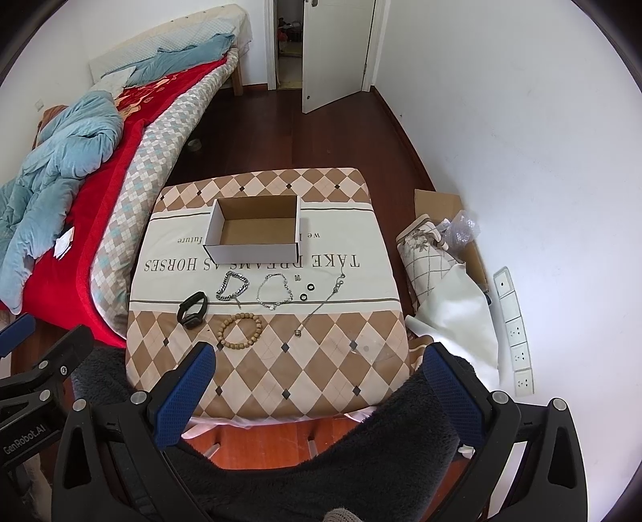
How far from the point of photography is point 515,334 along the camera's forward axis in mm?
620

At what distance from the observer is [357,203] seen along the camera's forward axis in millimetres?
575

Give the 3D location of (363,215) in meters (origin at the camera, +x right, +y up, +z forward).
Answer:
(0.101, 0.133, 0.559)

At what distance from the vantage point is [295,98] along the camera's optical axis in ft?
5.533

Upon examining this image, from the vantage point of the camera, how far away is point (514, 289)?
0.641 m

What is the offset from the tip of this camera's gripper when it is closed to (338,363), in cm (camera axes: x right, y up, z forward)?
(3.1, -12.0, 28.3)

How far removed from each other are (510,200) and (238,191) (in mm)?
855

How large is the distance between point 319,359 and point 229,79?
2353mm

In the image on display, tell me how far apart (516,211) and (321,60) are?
1.549 meters

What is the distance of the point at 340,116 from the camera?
1567mm

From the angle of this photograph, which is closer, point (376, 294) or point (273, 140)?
point (376, 294)

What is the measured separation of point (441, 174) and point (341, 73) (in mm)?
1240

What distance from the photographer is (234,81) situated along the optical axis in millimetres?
1583

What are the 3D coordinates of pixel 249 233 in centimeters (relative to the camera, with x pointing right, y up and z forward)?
(-15.2, 8.5, 52.0)

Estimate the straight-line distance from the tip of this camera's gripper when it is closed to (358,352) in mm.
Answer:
318

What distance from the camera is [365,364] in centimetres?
41.3

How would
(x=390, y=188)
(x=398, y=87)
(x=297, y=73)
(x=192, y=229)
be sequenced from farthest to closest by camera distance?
1. (x=297, y=73)
2. (x=398, y=87)
3. (x=390, y=188)
4. (x=192, y=229)

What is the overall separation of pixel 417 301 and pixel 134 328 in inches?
32.27

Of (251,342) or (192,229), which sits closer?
(251,342)

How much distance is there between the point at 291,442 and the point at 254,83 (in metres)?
2.544

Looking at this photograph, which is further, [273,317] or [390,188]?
[390,188]

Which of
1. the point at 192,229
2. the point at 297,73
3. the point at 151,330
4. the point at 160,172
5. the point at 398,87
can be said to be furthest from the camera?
the point at 297,73

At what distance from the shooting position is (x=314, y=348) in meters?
0.422

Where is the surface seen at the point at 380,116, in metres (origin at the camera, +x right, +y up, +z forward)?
(0.472, 1.217, 1.610)

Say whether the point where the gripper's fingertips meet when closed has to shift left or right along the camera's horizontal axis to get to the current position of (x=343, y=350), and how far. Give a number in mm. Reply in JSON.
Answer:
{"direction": "right", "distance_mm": 41}

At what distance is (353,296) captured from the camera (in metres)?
0.471

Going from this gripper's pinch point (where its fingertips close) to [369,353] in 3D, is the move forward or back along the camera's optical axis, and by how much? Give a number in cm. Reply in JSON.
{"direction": "forward", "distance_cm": 29.2}
